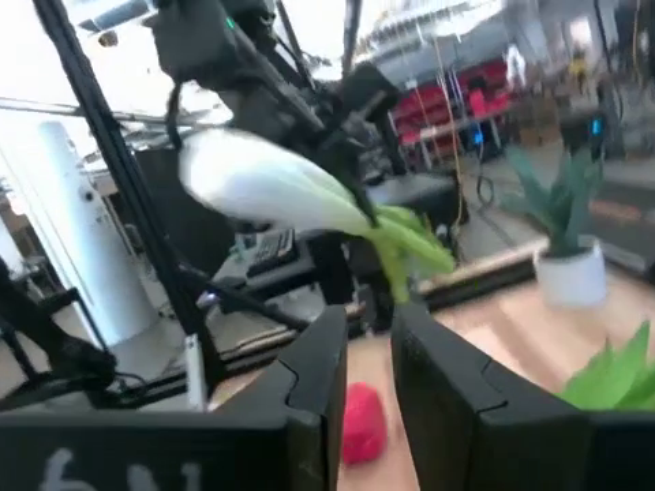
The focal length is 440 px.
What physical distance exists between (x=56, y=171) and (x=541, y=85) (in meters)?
5.41

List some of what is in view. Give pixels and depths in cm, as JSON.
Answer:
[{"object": "green leaves", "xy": [420, 248], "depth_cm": 39.5}]

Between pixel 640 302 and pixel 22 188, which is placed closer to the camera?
pixel 640 302

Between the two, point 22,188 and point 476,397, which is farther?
point 22,188

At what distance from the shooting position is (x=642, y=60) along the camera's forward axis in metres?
4.64

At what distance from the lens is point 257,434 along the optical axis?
0.109 ft

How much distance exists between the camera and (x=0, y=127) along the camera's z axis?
12.486ft

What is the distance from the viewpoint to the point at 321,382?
0.07 meters

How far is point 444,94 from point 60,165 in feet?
14.15

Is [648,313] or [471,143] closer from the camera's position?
[648,313]

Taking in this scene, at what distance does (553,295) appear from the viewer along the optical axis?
0.69m

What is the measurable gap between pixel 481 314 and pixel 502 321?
0.06 meters

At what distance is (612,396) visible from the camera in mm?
426

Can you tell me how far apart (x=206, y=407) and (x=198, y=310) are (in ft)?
0.58

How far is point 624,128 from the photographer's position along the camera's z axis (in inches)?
194.94

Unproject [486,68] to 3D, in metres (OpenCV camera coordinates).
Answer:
(1.924, -2.141, 5.274)

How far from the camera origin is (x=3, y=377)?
3.75 metres

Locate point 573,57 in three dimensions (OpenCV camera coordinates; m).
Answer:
(2.827, -2.156, 4.977)
